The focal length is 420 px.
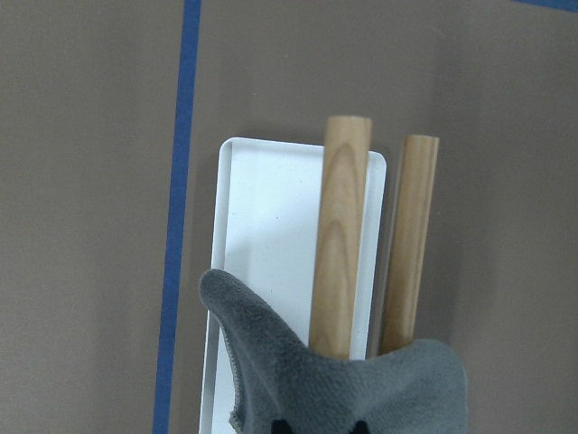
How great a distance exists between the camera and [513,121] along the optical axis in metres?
0.28

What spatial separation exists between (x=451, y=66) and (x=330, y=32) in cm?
8.2

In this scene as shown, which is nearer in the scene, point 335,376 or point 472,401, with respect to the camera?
point 335,376

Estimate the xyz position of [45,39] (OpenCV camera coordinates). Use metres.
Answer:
(-0.140, -0.104, 0.241)

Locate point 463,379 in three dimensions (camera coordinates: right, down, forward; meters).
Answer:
(0.069, 0.064, 0.167)

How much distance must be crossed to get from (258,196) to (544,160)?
19.7 cm

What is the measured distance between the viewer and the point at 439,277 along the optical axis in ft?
0.94

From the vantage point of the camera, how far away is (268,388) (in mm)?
140

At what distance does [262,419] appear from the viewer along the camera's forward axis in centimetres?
15.0

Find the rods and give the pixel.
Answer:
(341, 234)

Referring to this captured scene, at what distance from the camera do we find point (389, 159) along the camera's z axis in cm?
27.4

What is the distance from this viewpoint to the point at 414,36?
267mm

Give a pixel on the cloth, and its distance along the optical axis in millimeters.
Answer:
(343, 388), 125 millimeters

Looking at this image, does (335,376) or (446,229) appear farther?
(446,229)

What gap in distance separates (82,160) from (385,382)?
0.692 ft

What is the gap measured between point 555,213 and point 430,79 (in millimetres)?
131

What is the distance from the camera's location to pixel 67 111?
246 millimetres

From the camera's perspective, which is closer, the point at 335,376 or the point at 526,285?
the point at 335,376

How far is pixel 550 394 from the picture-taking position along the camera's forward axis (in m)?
0.31
